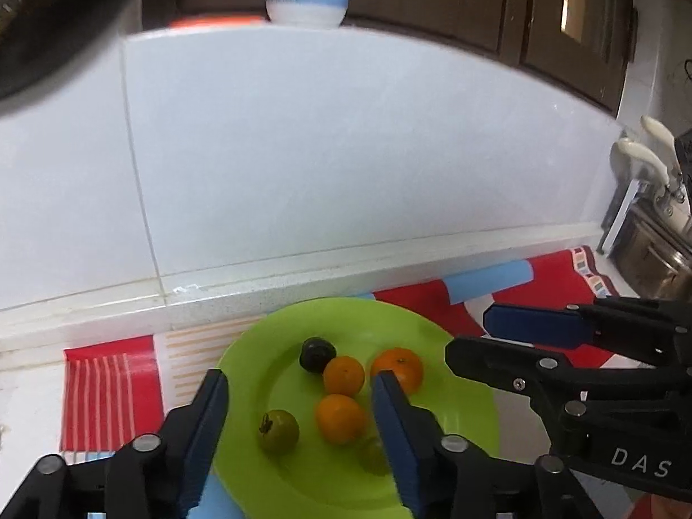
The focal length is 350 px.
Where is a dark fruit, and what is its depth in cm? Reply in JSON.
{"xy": [318, 350], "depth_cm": 25.8}
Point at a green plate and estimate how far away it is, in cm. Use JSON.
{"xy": [315, 498], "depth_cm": 19.3}
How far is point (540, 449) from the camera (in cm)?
21.8
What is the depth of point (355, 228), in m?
0.301
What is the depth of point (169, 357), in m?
0.269
